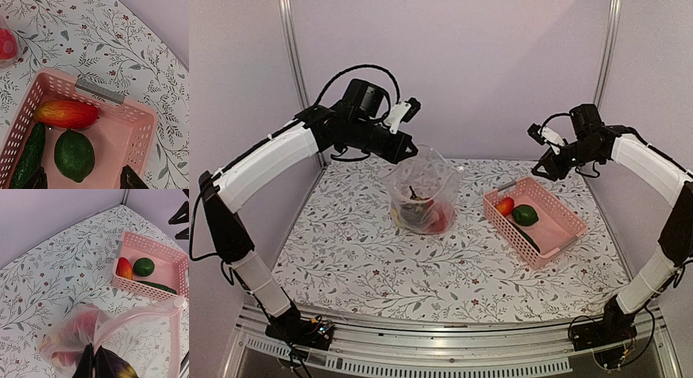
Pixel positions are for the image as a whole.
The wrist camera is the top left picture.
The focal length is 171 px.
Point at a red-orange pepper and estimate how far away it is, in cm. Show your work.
Position in the image: (66, 113)
Opposite edges: (34, 111), (98, 116)
Size in pixels = √((98 - 34)² + (116 - 111)²) = 64 px
True size ≈ 11.2 cm
Depth = focal length · true size / size in pixels = 171 · 11.2 / 64 = 29.9 cm
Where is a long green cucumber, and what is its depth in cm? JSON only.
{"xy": [27, 160], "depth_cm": 24.9}
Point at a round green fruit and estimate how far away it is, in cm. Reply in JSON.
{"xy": [74, 154], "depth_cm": 24.6}
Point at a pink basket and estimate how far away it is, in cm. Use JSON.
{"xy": [140, 132], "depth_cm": 28.4}
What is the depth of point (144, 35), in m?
0.419
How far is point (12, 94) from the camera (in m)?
0.327
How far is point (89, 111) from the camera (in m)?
0.288
